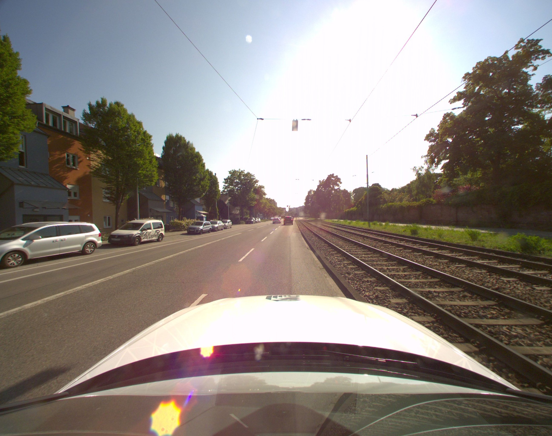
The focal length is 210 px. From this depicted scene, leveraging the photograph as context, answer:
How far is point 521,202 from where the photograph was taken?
13.4m

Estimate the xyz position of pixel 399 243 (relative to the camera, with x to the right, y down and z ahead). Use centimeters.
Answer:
(642, 140, 1106)

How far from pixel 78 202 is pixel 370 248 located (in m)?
24.2

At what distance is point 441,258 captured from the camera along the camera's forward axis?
6.93 metres

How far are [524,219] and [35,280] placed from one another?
79.1 feet

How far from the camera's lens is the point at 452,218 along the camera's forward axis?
19.1 metres

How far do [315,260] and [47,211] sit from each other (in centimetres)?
1839

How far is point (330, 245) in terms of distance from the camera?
10628mm

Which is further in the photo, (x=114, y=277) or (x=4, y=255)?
(x=4, y=255)

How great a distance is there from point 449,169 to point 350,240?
14.3 m

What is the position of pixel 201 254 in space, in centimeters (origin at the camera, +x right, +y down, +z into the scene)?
(-334, 160, 876)

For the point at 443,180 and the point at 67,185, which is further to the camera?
the point at 443,180

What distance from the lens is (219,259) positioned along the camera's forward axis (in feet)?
25.3

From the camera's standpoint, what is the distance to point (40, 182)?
1408cm

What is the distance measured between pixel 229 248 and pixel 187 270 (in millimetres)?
4095

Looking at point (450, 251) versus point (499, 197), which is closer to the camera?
point (450, 251)

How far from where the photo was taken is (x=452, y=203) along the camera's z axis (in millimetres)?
18426

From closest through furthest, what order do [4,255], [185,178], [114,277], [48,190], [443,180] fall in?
[114,277] < [4,255] < [48,190] < [443,180] < [185,178]

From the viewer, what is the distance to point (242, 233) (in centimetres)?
2077

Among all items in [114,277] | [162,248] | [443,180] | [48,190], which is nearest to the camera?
[114,277]

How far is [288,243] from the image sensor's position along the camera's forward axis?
12.2 m

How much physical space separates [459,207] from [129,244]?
2669cm

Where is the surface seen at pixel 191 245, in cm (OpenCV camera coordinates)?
(-519, 165, 1212)
